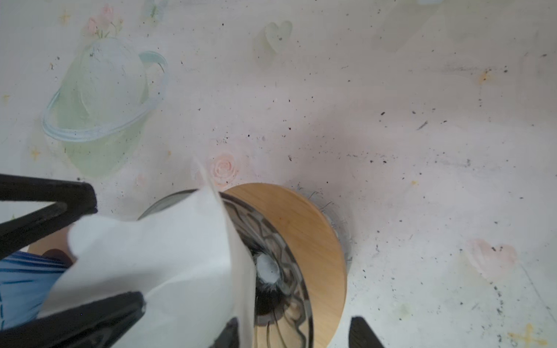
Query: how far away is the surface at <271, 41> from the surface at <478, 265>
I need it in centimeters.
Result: That's roughly 29.8 cm.
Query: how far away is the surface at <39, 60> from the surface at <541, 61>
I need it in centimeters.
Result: That's roughly 68.7 cm.
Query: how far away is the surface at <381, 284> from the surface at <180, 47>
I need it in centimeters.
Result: That's roughly 36.3 cm.
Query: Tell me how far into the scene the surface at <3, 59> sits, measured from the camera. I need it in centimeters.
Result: 51.1 cm from the camera.
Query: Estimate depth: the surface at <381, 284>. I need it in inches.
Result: I'd estimate 9.1 in.
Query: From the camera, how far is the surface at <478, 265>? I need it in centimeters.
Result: Maybe 20.1 cm.
